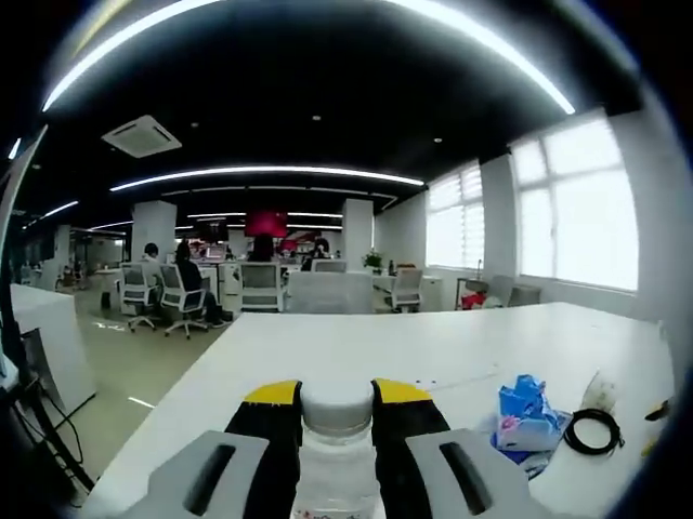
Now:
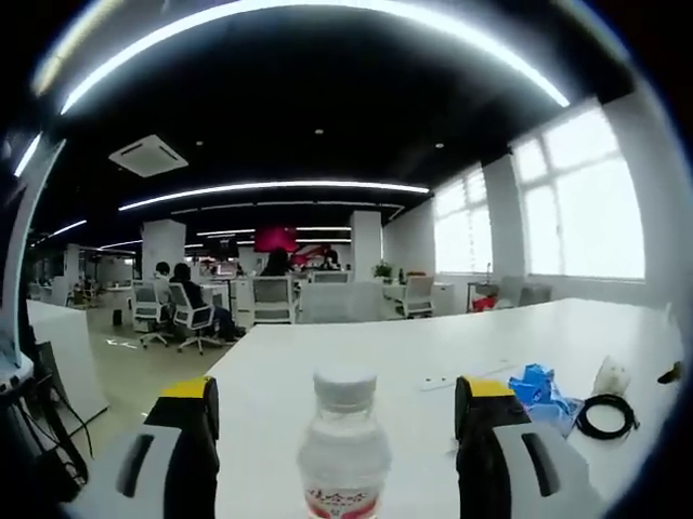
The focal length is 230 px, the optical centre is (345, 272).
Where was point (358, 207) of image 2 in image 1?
[351, 195]
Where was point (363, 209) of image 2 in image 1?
[355, 197]
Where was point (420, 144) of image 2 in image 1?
[418, 137]
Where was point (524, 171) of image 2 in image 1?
[522, 172]
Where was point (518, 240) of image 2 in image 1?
[510, 240]
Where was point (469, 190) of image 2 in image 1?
[464, 186]
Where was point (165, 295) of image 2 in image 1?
[153, 278]
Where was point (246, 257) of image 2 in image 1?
[236, 241]
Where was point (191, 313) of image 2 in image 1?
[183, 296]
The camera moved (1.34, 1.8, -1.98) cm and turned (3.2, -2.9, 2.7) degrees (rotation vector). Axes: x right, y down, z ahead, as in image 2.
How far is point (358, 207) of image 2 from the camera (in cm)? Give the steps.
In image 1: (351, 195)
Lens distortion: small
Corrected for the turn = (351, 195) rotated by (-3.2, 2.9, -2.7) degrees = (359, 208)
Shift in x = 359 − 358 = 1 px, too small to triangulate
Depth by eye ≈ 487.8 cm
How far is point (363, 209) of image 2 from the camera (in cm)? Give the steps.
In image 1: (355, 197)
Lens distortion: small
Corrected for the turn = (355, 197) rotated by (-3.2, 2.9, -2.7) degrees = (363, 210)
Shift in y = 210 − 209 = 1 px, too small to triangulate
Depth by eye ≈ 491.0 cm
